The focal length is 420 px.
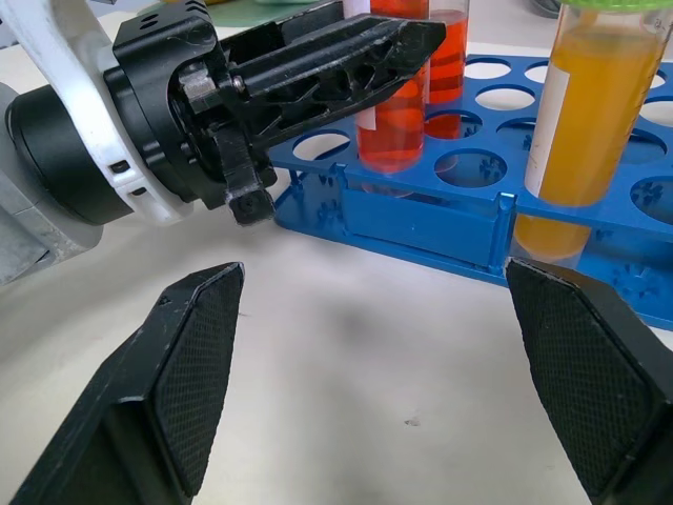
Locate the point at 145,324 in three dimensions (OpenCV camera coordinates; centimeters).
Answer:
(-3.1, 1.2, 6.9)

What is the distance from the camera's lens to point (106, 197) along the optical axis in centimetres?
13.4

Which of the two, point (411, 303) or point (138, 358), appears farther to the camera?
point (411, 303)

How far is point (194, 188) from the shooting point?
141mm

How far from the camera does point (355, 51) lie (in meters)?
0.123

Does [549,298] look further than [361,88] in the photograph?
No

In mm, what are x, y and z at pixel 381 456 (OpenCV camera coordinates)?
(16, 66, 134)

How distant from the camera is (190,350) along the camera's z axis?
6.9cm

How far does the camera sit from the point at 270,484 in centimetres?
13.3

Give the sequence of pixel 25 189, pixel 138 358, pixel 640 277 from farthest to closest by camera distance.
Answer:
pixel 640 277, pixel 25 189, pixel 138 358

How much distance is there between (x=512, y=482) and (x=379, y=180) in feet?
0.396

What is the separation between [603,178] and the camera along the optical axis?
145 millimetres

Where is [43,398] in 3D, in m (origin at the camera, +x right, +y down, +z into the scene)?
(-0.117, 0.060, 0.169)

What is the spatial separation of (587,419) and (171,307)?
0.073 meters

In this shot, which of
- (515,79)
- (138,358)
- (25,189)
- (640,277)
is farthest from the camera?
(515,79)

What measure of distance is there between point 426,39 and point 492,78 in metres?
0.120

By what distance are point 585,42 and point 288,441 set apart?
0.503 ft

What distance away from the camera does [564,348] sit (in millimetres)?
75

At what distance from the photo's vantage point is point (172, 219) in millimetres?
145

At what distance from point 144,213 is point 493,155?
5.59 inches

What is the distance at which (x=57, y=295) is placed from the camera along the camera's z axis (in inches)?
8.41

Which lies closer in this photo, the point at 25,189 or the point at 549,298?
the point at 549,298

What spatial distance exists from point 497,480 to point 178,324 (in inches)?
4.21
